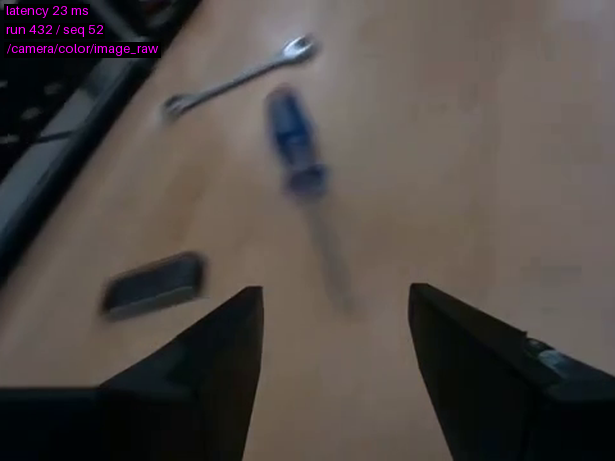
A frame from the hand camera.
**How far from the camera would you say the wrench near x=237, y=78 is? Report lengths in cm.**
I'd say 35.8 centimeters.

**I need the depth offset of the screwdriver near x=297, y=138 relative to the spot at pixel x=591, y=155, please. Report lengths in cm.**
7.3 centimeters behind.

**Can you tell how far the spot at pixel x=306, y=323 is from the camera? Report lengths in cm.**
19.4 centimeters or so.

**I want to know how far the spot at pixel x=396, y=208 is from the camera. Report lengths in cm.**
Roughly 21.2 centimeters.

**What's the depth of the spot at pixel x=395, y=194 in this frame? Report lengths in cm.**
I'd say 21.8 centimeters.

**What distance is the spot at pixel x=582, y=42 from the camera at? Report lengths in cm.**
It's 22.6 centimeters away.

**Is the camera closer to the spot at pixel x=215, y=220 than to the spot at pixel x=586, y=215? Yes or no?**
No.

